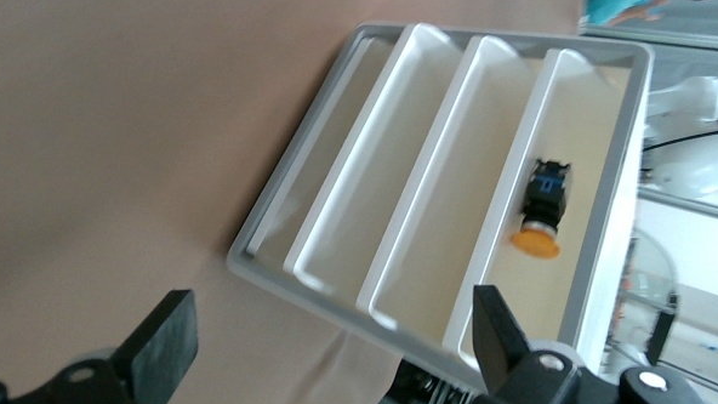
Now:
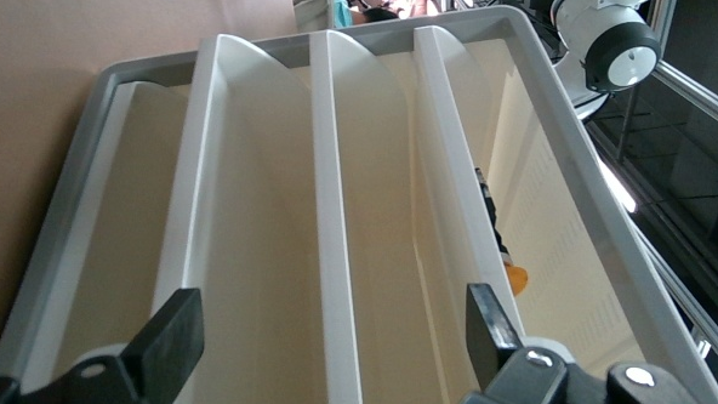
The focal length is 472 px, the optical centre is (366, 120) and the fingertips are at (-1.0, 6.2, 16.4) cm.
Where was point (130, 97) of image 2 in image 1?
[365, 49]
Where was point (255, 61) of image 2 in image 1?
[439, 43]
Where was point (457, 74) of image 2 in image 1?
[582, 88]
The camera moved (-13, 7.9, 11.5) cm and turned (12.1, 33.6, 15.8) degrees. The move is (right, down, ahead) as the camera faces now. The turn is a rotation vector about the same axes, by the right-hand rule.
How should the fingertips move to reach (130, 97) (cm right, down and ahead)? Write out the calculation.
In image 1: (365, 49)
Lens distortion: small
Without the rotation = (365, 49) rotated by (-12.1, -33.6, -15.8) degrees = (46, 195)
Shift in y = 195 - 97 = 98 px
Pixels from centre = 195 - 120 = 75 px
Depth = (focal length × move down - pixels from centre × move ahead) / shift = (472 × 7.9 - 75 × 11.5) / 98 = (3728.8 - 862.5) / 98 = 2866.3 / 98 = 29.2 cm
Right of the camera ≈ -14.7 cm
Down from the camera ≈ -1.4 cm
From the fingertips = (right, down, depth) - fingertips = (-14.7, -1.4, 29.2) - (-1.0, 6.2, 16.4) = (-13.7, -7.6, 12.8) cm
Between the fingers? no
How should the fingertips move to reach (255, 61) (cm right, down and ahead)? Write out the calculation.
In image 1: (439, 43)
Lens distortion: small
Without the rotation = (439, 43) rotated by (-12.1, -33.6, -15.8) degrees = (139, 166)
Shift in x = 139 - 255 = -116 px
Pixels from centre = 139 - 366 = -227 px
Depth = (focal length × move right - pixels from centre × move ahead) / shift = (472 × (-13) - (-227) × 11.5) / (-116) = (-6136 - (-2610.5)) / (-116) = -3525.5 / (-116) = 30.4 cm
Right of the camera = (x - centre x) × depth / focal length = (255 - 366) × 30.4 / 472 = -7.1 cm
Down from the camera = (y - centre y) × depth / focal length = (61 - 120) × 30.4 / 472 = -3.8 cm
From the fingertips = (right, down, depth) - fingertips = (-7.1, -3.8, 30.4) - (-1.0, 6.2, 16.4) = (-6.1, -10.0, 14.0) cm
Between the fingers? no
